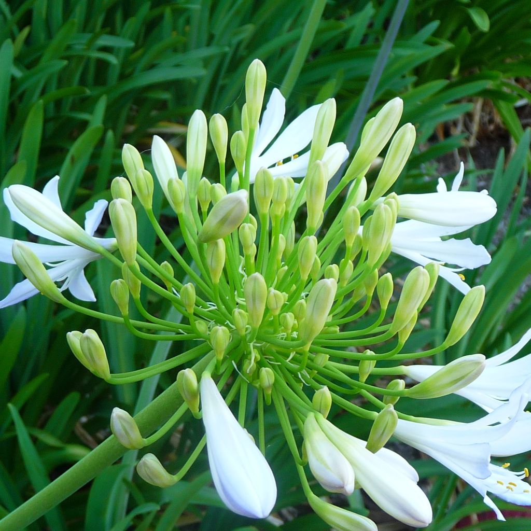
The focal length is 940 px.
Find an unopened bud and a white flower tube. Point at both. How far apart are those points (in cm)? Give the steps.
Unopened bud: at (224, 217), depth ≈ 24.2 cm
White flower tube: at (235, 459), depth ≈ 23.4 cm
Difference in the image plane ≈ 6.1 cm
Depth difference = 24.2 - 23.4 = 0.8 cm
Distance = sqrt(difference in the image plane^2 + depth difference^2) = sqrt(6.1^2 + 0.8^2) = 6.2 cm
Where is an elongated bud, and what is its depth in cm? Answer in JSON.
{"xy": [196, 151], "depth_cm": 28.7}
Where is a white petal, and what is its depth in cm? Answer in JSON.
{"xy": [95, 217], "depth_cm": 29.6}
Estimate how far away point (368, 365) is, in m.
0.265
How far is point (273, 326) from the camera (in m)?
0.267
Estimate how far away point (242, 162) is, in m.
0.288
